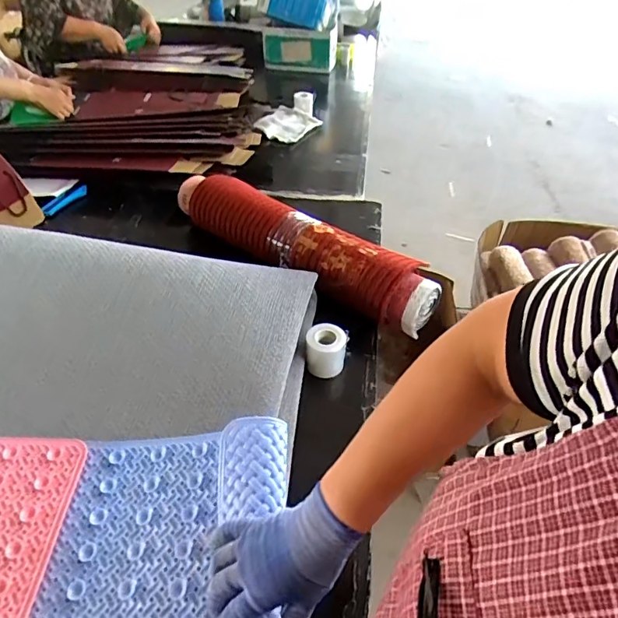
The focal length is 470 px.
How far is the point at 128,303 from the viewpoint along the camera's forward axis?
724 mm

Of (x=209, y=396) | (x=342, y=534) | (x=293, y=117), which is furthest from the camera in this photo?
(x=293, y=117)

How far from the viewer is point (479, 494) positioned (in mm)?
272

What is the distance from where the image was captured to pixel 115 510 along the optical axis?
1.861ft

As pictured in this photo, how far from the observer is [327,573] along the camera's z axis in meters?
0.43

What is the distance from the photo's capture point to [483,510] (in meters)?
0.26

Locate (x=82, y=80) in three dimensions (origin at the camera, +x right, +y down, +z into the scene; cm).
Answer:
(-67.6, -68.1, 141.4)

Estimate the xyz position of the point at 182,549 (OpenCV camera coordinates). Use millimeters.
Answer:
(-140, 267, 526)

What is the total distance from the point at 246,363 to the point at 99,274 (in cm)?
28.0

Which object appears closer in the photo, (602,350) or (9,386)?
(602,350)

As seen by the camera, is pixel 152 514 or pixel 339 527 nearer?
pixel 339 527

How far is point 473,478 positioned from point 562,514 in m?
0.07

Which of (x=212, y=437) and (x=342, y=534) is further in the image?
(x=212, y=437)

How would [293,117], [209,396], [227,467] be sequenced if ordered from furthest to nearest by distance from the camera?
1. [293,117]
2. [209,396]
3. [227,467]

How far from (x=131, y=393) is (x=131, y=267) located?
0.671 feet

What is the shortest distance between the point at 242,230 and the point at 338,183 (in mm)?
392

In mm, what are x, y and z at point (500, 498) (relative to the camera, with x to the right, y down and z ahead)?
(104, 103, 259)

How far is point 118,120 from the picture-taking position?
3.520 ft

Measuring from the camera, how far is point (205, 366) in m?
0.68

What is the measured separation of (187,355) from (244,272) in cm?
17.1

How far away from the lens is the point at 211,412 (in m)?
0.64

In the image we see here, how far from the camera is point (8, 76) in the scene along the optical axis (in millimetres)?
1308

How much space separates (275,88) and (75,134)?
0.79 m
